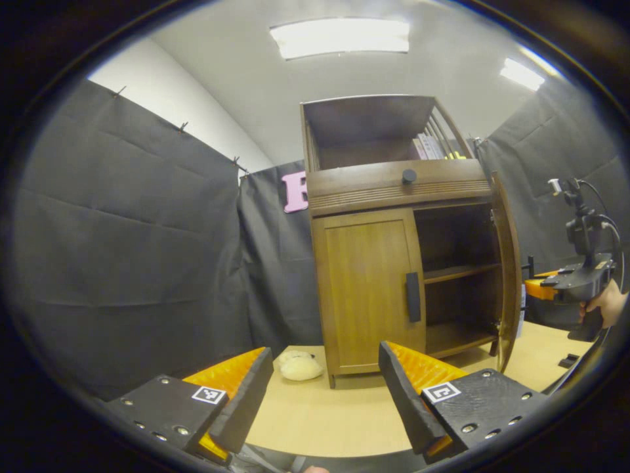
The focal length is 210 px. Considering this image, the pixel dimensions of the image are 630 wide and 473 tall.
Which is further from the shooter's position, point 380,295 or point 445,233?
point 445,233

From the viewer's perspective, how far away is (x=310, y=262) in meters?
1.300

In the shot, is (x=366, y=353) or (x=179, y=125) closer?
(x=366, y=353)

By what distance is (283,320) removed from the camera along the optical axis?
121.6 cm

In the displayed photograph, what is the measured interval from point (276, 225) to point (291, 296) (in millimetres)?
549

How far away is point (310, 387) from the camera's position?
20.89 inches

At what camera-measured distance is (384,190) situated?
57.6 cm

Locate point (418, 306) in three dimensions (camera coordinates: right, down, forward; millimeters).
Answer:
(266, 204, 466)

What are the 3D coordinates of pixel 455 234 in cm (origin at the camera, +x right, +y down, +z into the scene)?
(66.4, -1.1, 83.6)

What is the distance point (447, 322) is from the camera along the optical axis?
2.362ft

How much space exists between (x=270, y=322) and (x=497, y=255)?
127.8 cm

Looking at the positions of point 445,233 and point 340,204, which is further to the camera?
point 445,233

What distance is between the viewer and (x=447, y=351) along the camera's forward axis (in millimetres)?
472

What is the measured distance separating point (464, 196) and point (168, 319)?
4.165ft

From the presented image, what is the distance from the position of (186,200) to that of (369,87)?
2.352m

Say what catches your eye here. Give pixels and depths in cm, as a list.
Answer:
- shoe cabinet (388,190): 57.4 cm

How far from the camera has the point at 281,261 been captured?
4.340 feet

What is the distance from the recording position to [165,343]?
0.624 meters
